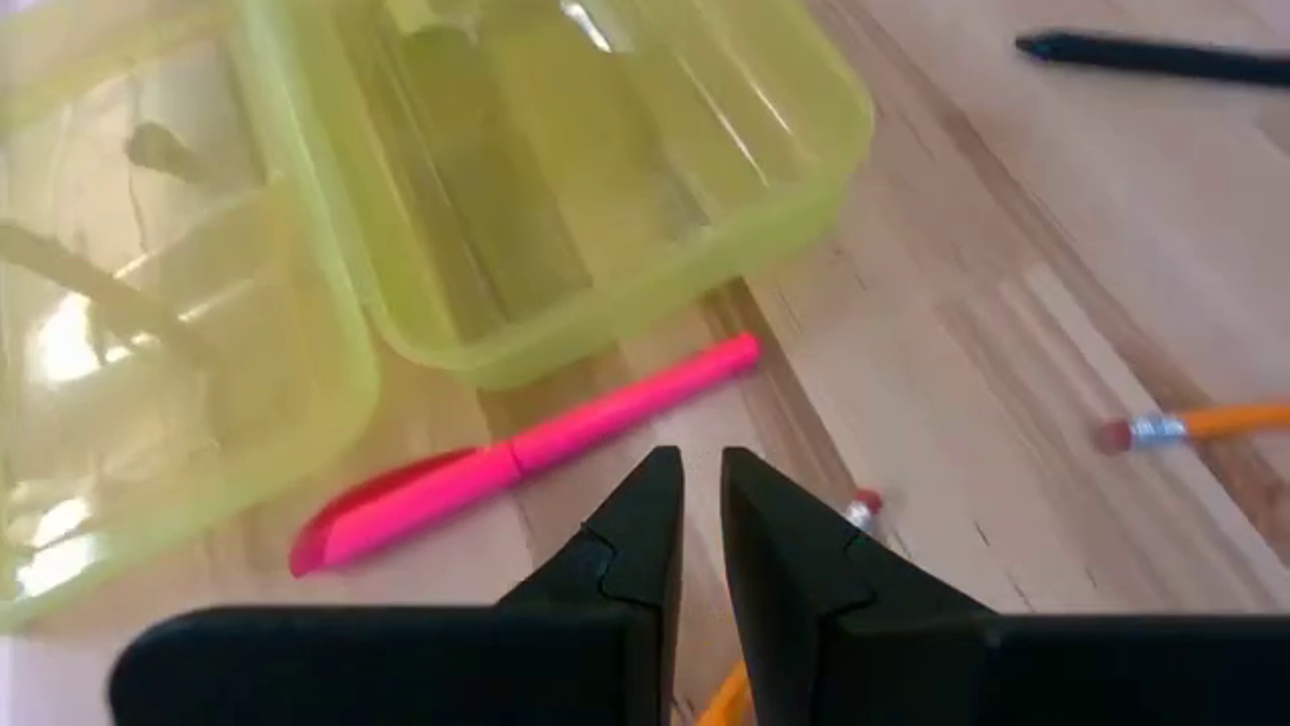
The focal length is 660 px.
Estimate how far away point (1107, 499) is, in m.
0.172
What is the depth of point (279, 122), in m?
0.243
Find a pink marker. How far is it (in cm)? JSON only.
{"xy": [428, 491], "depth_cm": 17.3}
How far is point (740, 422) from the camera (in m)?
0.187
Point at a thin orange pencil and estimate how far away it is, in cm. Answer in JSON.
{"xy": [1157, 430], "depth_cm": 17.5}
